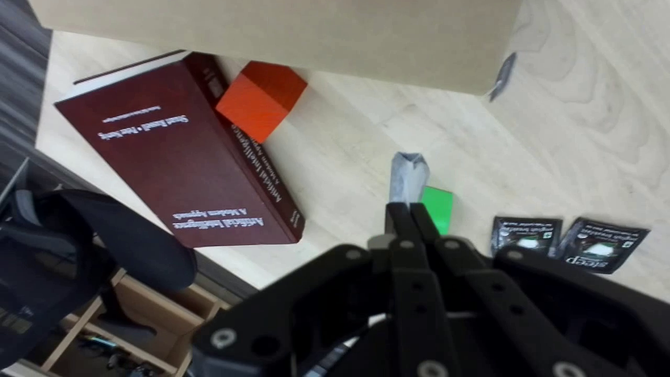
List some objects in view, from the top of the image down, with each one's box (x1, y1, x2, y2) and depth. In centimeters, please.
- cardboard box: [29, 0, 521, 94], 21.1 cm
- dark red book: [55, 51, 305, 247], 39.0 cm
- orange cube: [216, 62, 307, 143], 31.4 cm
- black office chair: [0, 190, 197, 369], 127.8 cm
- black tea packet: [491, 216, 562, 258], 38.9 cm
- black tea packet: [559, 217, 650, 274], 38.0 cm
- wooden drawer organizer: [39, 270, 229, 377], 221.1 cm

